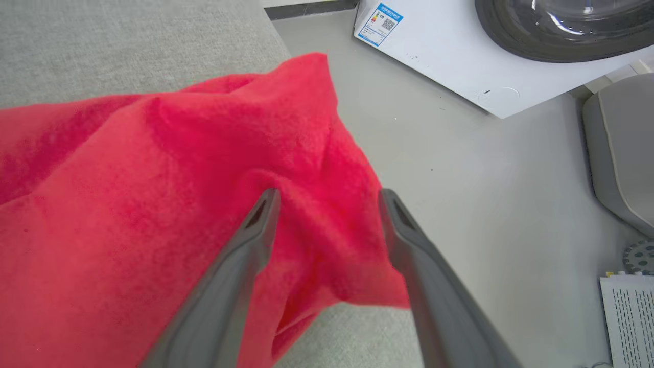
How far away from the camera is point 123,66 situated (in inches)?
5.36

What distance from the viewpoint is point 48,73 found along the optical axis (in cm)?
11.9

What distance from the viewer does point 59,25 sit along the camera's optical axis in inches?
5.00

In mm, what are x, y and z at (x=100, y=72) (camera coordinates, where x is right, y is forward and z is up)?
(-122, 130, 59)

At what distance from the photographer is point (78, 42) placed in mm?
129

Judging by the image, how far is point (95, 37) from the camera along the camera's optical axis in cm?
13.4

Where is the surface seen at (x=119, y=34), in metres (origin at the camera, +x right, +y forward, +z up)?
(-0.120, 0.140, 0.086)

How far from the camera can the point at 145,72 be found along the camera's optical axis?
14.0cm

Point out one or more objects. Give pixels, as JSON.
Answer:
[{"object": "floor", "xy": [485, 204]}, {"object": "washer", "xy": [460, 61]}]

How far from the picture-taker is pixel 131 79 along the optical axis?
136 mm

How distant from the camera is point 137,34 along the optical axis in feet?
0.475
